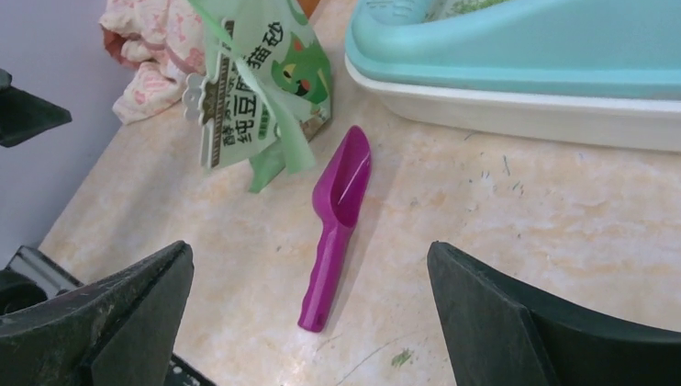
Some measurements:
Query: Compute the norm of the vector from the spot at 645,96 to the spot at 551,77. I need it in millimetres. Format: JSON
Result: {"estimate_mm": 64}
Query: Say whether the spot at 514,212 sits closer to the lens than the spot at 182,369 does. Format: JSON
Result: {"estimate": true}
Query: How much distance lies between the spot at 407,380 and the spot at 514,212, point to point (millimetres)? Format: JSON
Result: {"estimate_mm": 187}
Query: how far away is the spot at 551,77 from the camera in this shot
I need it in millimetres. Format: JSON
Result: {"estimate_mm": 320}
Query: What depth does the camera see the spot at 407,380 at (millimetres)? Format: JSON
Result: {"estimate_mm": 358}
Query: For my depth test, please say which of the spot at 168,191 and the spot at 485,324 is the farther object. Format: JSON
Result: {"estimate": "spot at 168,191"}
Query: How far is the spot at 645,96 from me, looking through this camera (millimetres)? Format: JSON
Result: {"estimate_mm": 295}
